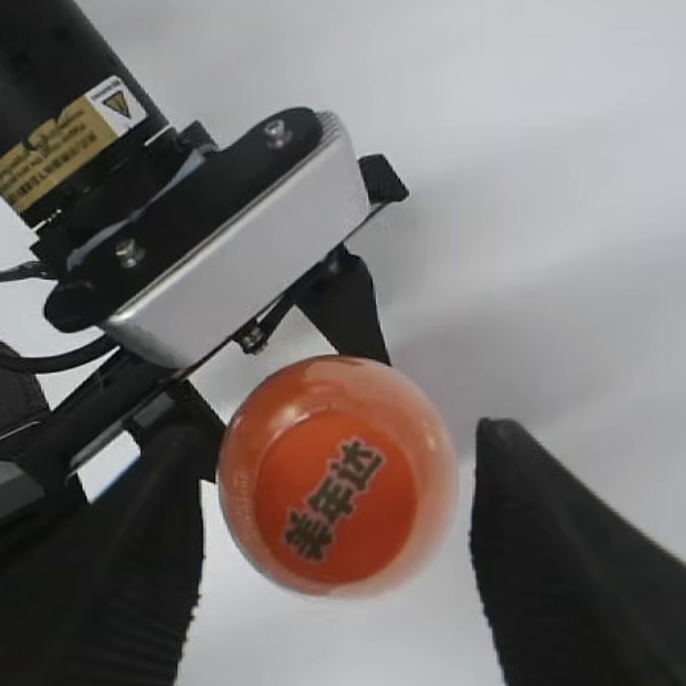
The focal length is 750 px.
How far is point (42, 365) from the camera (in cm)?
23.8
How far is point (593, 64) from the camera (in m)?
0.393
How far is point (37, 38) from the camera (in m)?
0.214
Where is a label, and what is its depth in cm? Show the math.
Position in the image: (66, 142)
Edge pixels: (0, 193), (131, 93)
Apparent size = √((131 - 0)² + (193 - 93)²) = 165 px
Physical size ≈ 4.9 cm
Depth = focal length · physical size / apparent size = 750 · 4.9 / 165 = 22.3 cm
